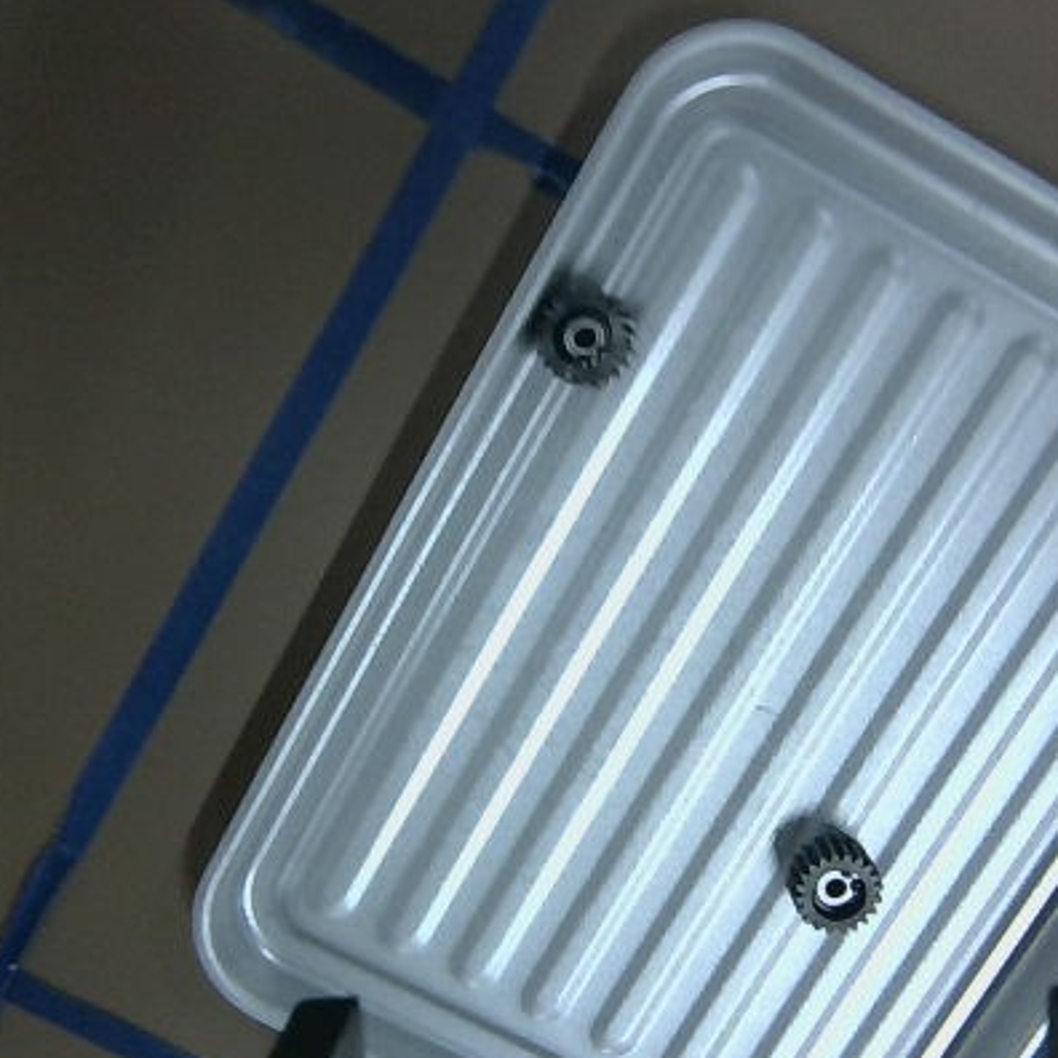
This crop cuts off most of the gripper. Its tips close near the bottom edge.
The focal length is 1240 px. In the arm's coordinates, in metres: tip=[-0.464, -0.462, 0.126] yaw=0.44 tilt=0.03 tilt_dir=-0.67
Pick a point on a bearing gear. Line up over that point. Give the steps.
Bearing gear: pixel (834, 877)
Spot straight below the gripper: (648, 740)
Offset right in the picture ≈ 0.045 m
Offset up in the picture ≈ -0.034 m
Picture right, in the arm's axes = (cos(yaw), sin(yaw)) = (cos(0.44), sin(0.44)) = (0.905, 0.426)
Picture up, in the arm's axes = (-sin(yaw), cos(yaw)) = (-0.426, 0.905)
Move = offset right × picture right + offset up × picture up = 0.045 × (0.905, 0.426) + (-0.034) × (-0.426, 0.905) = (0.055, -0.012) m
Goal = tip + move = (-0.464, -0.462) + (0.055, -0.012) = (-0.409, -0.474) m
Length of the move = √(0.055² + (-0.012)²) = 0.056 m
Lined up before the move (within 0.02 m)? 0.056 ≥ 0.02, so no
